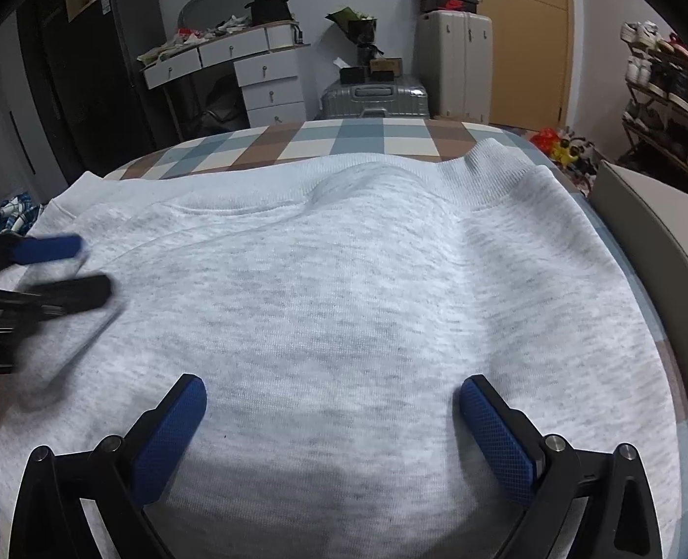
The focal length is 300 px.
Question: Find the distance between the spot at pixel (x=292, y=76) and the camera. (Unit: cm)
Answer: 126.7 centimeters.

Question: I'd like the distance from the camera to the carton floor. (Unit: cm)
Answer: No carton floor in view.

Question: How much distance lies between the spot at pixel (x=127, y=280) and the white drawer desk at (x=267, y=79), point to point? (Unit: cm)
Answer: 157.1 centimeters.

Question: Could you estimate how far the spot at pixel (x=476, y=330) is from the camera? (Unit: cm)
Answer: 11.8 centimeters.

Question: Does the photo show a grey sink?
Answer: No.

